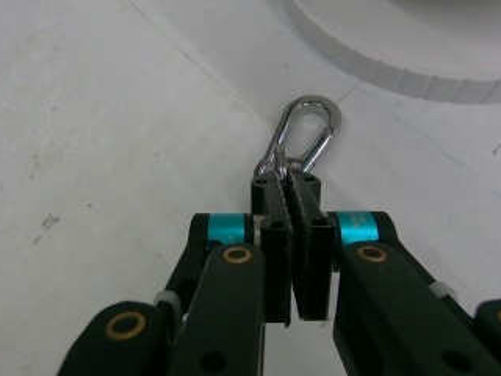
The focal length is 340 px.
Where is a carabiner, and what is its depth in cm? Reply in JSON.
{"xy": [310, 104], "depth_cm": 14.3}
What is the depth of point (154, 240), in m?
0.14
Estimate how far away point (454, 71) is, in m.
0.12
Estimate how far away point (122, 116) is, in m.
0.16
